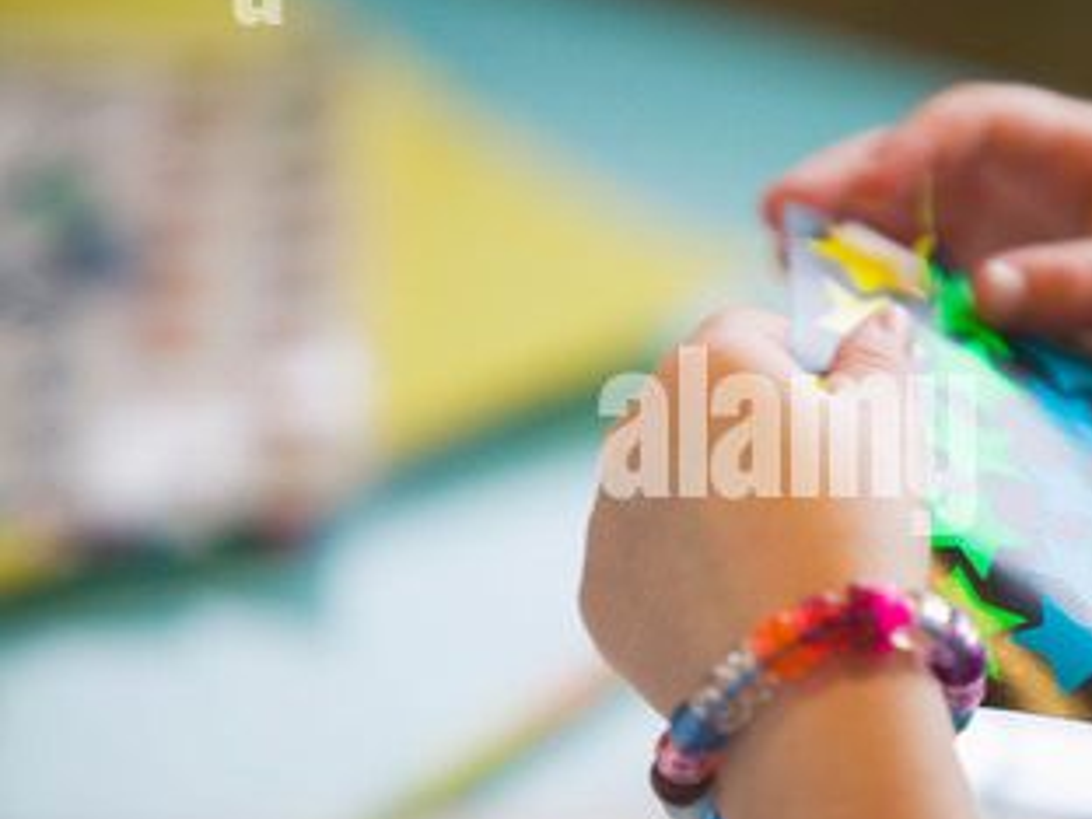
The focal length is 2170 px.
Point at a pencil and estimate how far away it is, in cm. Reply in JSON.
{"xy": [449, 785], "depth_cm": 64.3}
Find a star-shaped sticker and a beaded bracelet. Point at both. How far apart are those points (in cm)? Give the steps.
Star-shaped sticker: pixel (1072, 649), depth ≈ 33.8 cm
Beaded bracelet: pixel (789, 659), depth ≈ 31.1 cm
Gap across the image ≈ 4.4 cm
Depth gap = 33.8 − 31.1 = 2.7 cm
Distance = √(gap across the image² + depth gap²) = √(4.4² + 2.7²) = 5.2 cm
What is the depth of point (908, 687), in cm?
31.5
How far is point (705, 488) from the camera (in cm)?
32.9
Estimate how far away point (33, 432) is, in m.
0.714
